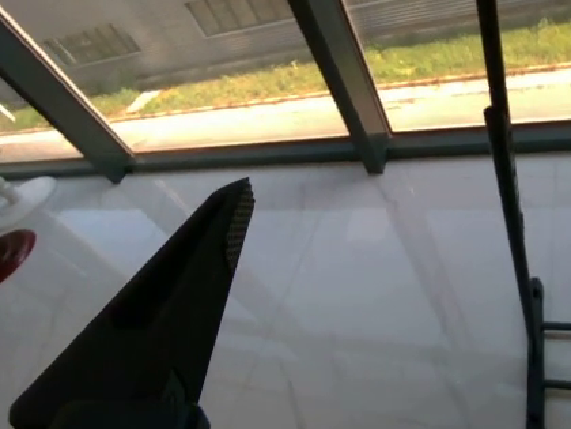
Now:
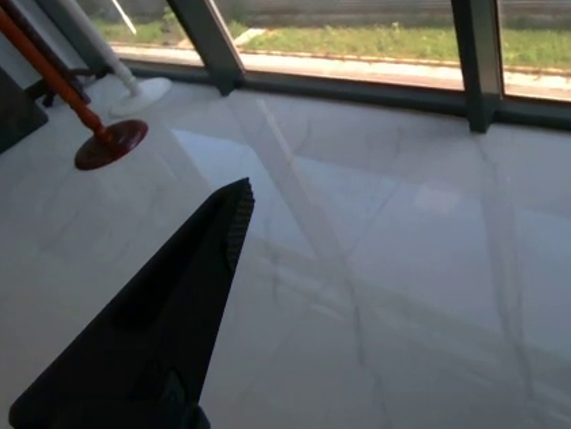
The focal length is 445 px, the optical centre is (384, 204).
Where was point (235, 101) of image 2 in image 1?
[130, 186]
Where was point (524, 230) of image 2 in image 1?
[440, 266]
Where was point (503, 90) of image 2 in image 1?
[390, 128]
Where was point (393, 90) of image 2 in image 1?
[290, 148]
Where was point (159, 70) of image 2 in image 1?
[37, 168]
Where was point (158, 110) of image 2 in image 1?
[45, 213]
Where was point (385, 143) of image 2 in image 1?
[292, 204]
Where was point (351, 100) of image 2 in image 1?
[251, 164]
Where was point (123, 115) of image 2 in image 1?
[3, 227]
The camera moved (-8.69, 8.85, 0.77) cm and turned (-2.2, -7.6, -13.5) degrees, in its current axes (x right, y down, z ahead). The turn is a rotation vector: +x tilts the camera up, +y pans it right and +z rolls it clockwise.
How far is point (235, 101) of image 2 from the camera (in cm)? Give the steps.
Match in image 1: (130, 186)
Lens distortion: small
Corrected for the turn = (130, 186) rotated by (2.2, 7.6, 13.5) degrees = (214, 122)
Parallax in x = 214 - 235 = -21 px
Pixels from centre = 214 - 384 = -170 px
Depth = (focal length · move right - pixels from centre · move ahead) / parallax = (445 · (-8.69) - (-170) · 0.77) / (-21) = (-3867.05 - (-130.9)) / (-21) = -3736.15 / (-21) = 177.9 cm
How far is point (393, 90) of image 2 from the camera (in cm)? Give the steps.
Match in image 1: (290, 148)
Lens distortion: small
Corrected for the turn = (290, 148) rotated by (2.2, 7.6, 13.5) degrees = (367, 118)
Parallax in y = 118 - 90 = 28 px
Pixels from centre = 118 - 204 = -86 px
Depth = (focal length · move down - pixels from centre · move ahead) / parallax = (445 · 8.85 - (-86) · 0.77) / 28 = (3938.25 - (-66.22)) / 28 = 4004.47 / 28 = 143.0 cm
